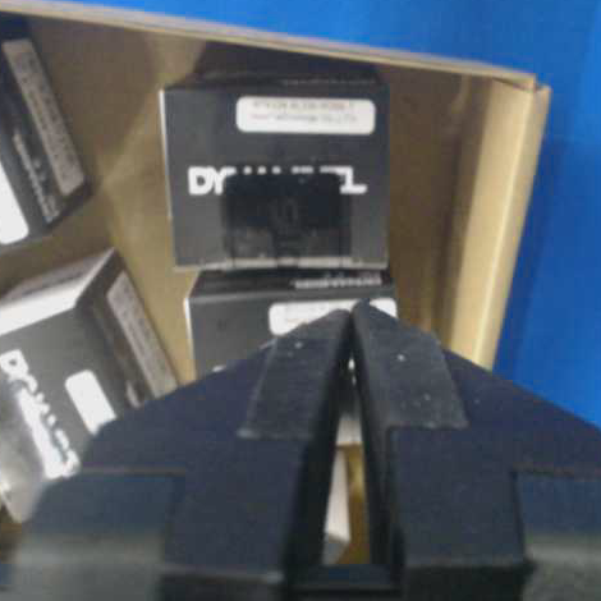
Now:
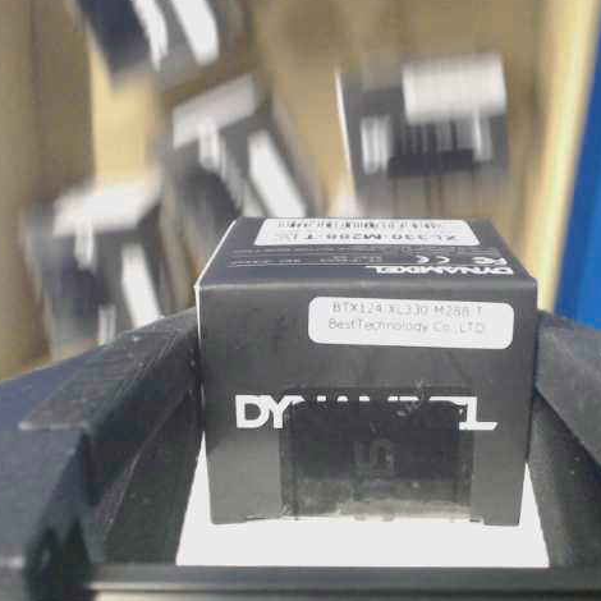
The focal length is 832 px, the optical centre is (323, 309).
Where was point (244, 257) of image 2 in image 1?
moved
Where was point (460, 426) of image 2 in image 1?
moved
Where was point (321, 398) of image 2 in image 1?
moved
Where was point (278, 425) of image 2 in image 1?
moved
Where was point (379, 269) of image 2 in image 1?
moved
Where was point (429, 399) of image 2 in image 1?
moved
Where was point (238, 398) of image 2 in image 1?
moved
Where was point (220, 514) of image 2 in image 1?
moved
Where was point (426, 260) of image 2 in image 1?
moved
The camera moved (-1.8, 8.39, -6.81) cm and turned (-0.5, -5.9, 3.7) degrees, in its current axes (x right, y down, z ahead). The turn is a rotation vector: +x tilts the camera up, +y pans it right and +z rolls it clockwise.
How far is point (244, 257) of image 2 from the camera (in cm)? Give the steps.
Match in image 1: it moved, so can't triangulate
Estimated depth ≈ 14.2 cm
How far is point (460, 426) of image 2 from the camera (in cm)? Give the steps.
Match in image 1: it moved, so can't triangulate
Estimated depth ≈ 13.4 cm
